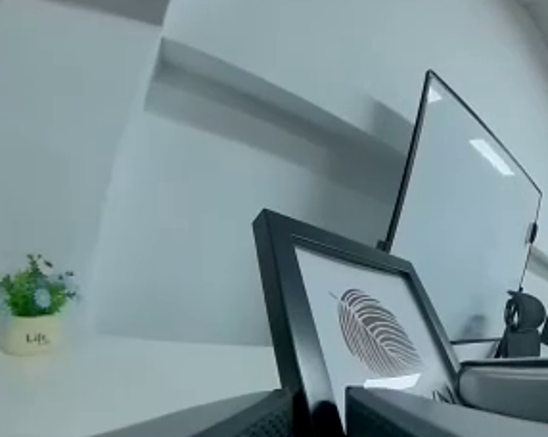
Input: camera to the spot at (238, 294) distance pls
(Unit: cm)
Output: 96.1 centimetres
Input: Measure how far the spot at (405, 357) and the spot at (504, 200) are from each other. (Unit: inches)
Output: 55.3 inches
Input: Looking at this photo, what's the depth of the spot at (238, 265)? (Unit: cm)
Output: 95.3 centimetres
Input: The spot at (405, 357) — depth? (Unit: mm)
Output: 134 millimetres
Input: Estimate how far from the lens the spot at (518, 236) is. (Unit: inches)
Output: 47.4 inches
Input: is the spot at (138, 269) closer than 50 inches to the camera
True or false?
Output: True
